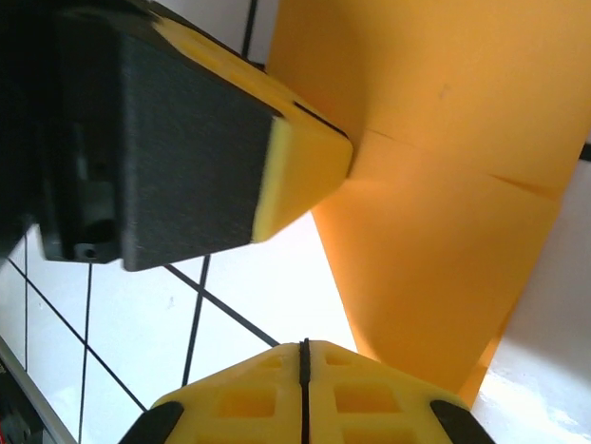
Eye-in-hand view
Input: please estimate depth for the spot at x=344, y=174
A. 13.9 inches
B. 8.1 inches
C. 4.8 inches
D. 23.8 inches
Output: C
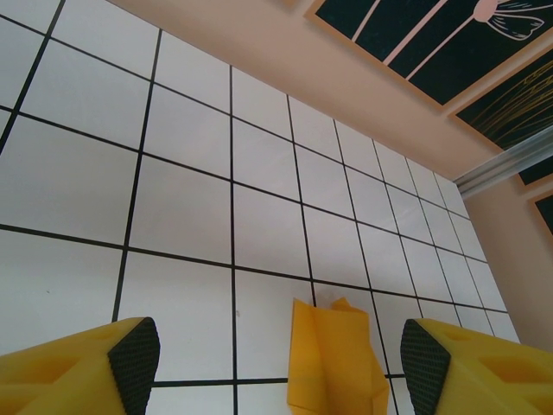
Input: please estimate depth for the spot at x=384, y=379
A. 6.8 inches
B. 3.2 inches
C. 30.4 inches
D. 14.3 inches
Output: D
